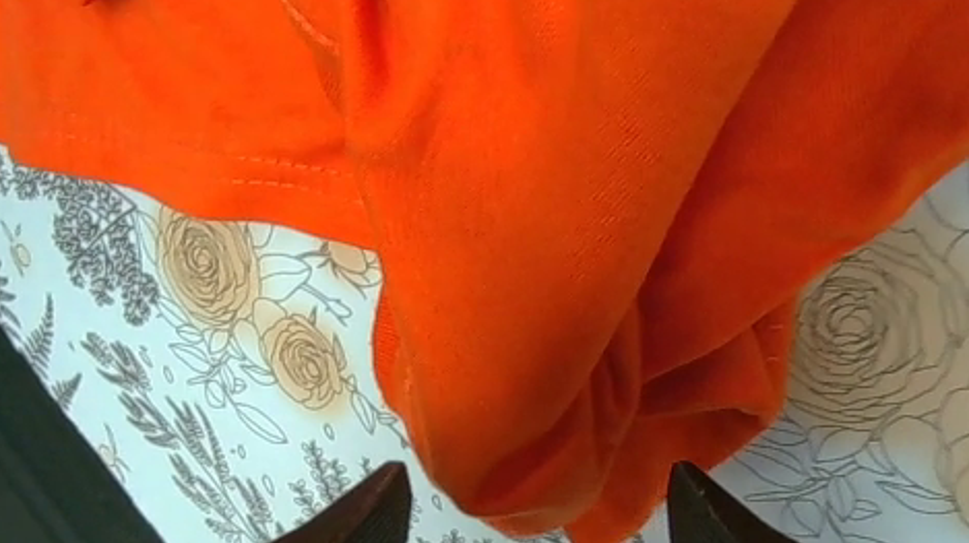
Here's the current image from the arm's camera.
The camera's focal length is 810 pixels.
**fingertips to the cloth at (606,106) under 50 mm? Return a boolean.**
False

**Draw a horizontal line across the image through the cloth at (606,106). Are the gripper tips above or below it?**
Below

